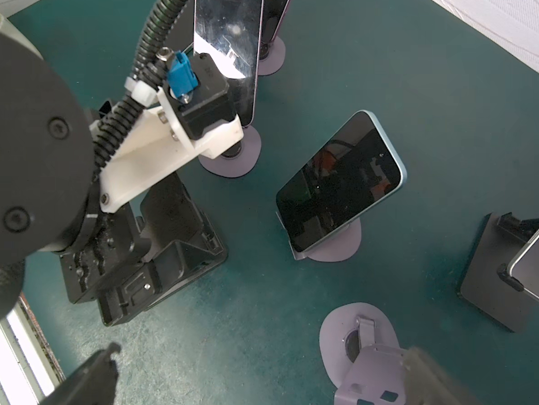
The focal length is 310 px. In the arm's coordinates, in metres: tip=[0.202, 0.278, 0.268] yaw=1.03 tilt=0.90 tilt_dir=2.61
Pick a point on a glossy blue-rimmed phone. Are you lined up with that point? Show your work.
Glossy blue-rimmed phone: at (340, 183)
Going straight down, the gripper lands at: (259, 348)
Error right in the image ≈ 0.074 m
Error up in the image ≈ 0.127 m
Image right, in the arm's axes = (cos(yaw), sin(yaw)) = (cos(1.03), sin(1.03)) = (0.515, 0.857)
Image up, in the arm's axes = (-sin(yaw), cos(yaw)) = (-0.857, 0.515)
Move = error right × image right + error up × image up = 0.074 × (0.515, 0.857) + 0.127 × (-0.857, 0.515) = (-0.071, 0.129) m
New position = tip + move = (0.202, 0.278) + (-0.071, 0.129) = (0.131, 0.407) m
Distance to move = √((-0.071)² + 0.129²) = 0.147 m
Lined up (within 0.02 m)? 0.147 ≥ 0.02, so no
